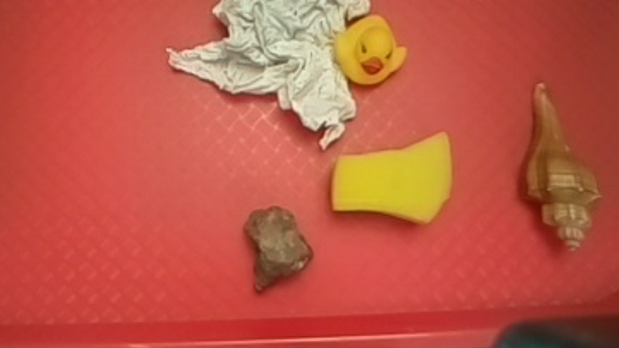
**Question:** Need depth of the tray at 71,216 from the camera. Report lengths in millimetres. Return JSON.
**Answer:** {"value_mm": 300}

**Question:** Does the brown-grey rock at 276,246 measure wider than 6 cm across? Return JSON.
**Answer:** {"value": false}

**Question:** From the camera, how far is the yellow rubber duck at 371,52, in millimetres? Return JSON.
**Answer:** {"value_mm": 298}

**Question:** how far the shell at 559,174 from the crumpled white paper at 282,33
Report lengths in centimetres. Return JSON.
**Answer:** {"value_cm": 16.0}

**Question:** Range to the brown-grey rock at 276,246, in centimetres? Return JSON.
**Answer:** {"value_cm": 28.3}

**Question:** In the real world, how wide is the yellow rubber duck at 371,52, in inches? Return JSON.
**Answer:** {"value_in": 1.3}

